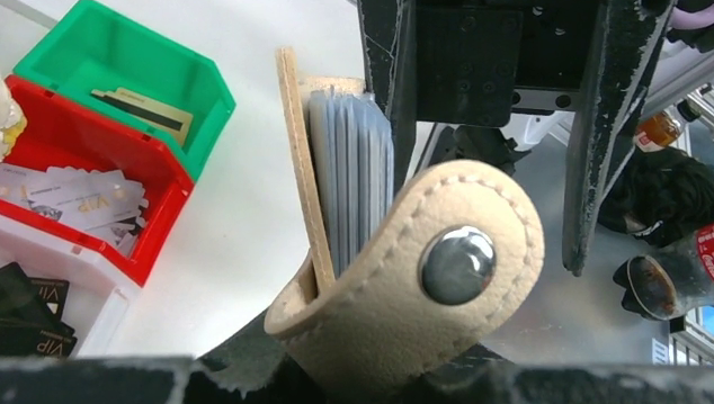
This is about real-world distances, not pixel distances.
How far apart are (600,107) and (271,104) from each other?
0.538 m

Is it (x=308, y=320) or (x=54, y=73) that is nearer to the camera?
(x=308, y=320)

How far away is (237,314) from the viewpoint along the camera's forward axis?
495 millimetres

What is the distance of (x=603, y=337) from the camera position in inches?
28.27

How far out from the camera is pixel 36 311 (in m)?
0.409

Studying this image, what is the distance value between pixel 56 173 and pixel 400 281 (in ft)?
1.637

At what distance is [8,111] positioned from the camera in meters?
0.330

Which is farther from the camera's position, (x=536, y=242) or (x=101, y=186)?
(x=101, y=186)

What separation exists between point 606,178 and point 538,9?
0.219ft

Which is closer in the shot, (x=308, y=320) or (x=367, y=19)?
(x=308, y=320)

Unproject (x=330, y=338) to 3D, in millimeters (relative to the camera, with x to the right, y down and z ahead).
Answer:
(-4, 19, 66)

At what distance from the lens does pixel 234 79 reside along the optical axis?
62.7 centimetres

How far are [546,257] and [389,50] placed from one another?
660 mm

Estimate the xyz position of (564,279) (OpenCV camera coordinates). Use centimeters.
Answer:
(31.4, 11.8, 73.3)

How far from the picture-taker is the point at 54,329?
1.341 ft

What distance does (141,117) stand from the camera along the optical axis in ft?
1.750

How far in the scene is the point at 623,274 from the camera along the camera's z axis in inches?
30.12

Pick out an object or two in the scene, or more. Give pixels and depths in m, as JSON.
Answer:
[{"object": "tan card holder", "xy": [403, 280], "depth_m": 0.064}, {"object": "green bin", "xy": [212, 117], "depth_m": 0.537}, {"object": "white bin", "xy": [20, 247], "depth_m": 0.390}, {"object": "red bin", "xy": [155, 218], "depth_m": 0.455}]
